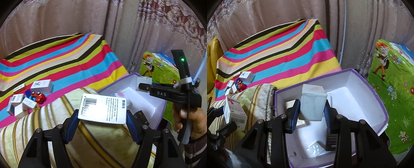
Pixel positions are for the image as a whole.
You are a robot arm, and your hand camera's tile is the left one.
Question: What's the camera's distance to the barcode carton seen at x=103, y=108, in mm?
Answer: about 103 mm

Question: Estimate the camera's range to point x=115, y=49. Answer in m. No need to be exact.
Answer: about 0.81 m

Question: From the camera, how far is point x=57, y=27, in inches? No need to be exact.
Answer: about 18 in

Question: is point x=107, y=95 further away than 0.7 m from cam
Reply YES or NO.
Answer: NO

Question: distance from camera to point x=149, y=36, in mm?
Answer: about 678 mm

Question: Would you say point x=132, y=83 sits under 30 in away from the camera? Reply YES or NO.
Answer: YES

